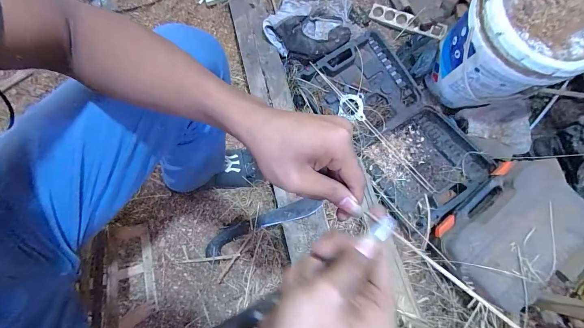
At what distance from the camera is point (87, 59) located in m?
0.273

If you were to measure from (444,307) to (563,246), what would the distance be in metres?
0.308

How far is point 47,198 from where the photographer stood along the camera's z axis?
14.78 inches

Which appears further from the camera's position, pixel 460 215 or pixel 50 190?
pixel 460 215

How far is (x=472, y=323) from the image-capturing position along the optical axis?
0.700 meters

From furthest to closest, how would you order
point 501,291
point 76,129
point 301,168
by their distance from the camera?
point 501,291
point 76,129
point 301,168

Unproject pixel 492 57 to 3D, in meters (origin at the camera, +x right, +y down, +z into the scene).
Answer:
(0.482, -0.255, 0.665)

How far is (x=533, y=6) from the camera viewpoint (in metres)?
0.636

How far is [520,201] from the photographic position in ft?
2.180

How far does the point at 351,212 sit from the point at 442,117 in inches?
30.27

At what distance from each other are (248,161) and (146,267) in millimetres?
385

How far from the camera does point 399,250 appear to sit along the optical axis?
0.770 meters

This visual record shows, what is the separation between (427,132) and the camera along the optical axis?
0.860 metres

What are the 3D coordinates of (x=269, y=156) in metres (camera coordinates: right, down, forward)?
(-0.020, -0.007, 0.239)

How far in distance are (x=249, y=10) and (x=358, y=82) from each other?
1.431ft

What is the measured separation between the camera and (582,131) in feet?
2.819

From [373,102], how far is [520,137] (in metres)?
0.455

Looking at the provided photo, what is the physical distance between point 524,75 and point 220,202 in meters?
0.818

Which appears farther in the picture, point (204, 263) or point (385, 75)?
point (385, 75)

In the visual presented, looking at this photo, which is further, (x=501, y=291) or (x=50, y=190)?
(x=501, y=291)

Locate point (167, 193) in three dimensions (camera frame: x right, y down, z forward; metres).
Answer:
(-0.348, 0.082, 0.771)

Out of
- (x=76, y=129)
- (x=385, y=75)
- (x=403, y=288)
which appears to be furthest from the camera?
(x=385, y=75)

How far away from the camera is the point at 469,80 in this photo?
2.554 ft
